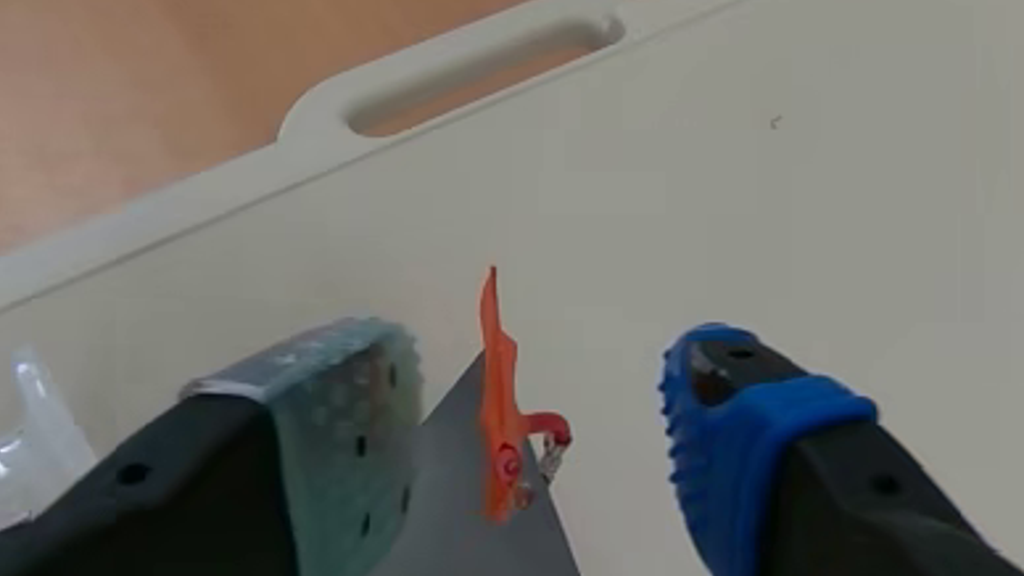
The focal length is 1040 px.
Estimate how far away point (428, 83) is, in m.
0.351
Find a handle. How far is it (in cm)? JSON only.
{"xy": [584, 17], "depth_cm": 36.8}
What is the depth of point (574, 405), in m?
0.278
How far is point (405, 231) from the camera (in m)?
0.301
